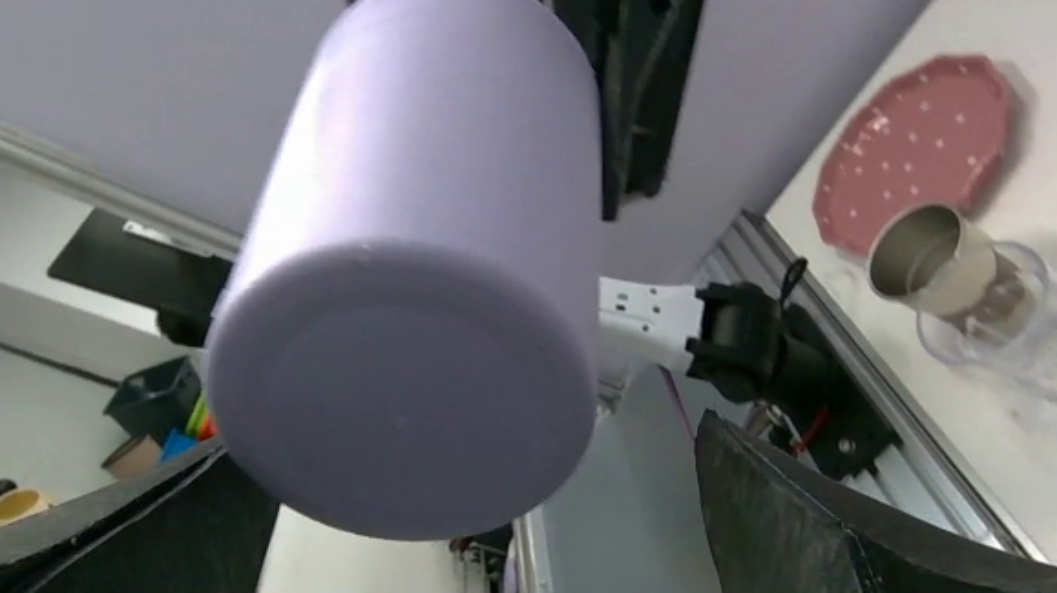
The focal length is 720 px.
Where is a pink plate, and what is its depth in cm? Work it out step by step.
Location: (924, 143)
Edges: (814, 202), (1009, 105)
Size in pixels = sqrt((1009 - 814)^2 + (202 - 105)^2) = 218 px
Actual size ≈ 18.8 cm
Distance = focal length * actual size / size in pixels = 720 * 18.8 / 218 = 62.1 cm
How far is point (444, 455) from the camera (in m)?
0.114
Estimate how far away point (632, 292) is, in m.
0.597
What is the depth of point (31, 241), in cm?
308.9
